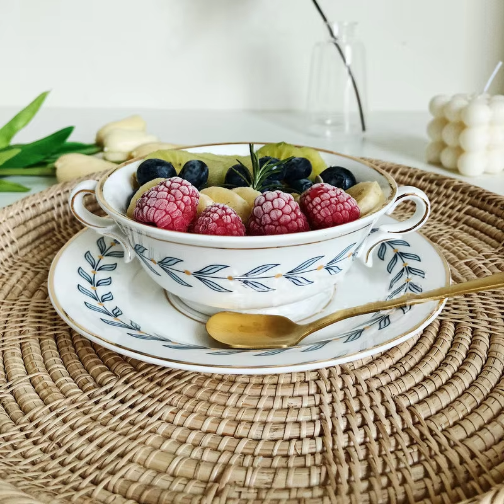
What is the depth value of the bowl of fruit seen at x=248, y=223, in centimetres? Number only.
33.6
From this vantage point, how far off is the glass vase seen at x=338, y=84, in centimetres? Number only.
67.5
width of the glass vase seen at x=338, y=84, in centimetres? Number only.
4.7
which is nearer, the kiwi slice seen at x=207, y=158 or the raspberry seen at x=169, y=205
raspberry
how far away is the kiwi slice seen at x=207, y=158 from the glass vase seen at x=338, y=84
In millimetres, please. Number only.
304
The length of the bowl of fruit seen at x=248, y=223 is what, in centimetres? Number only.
14.2
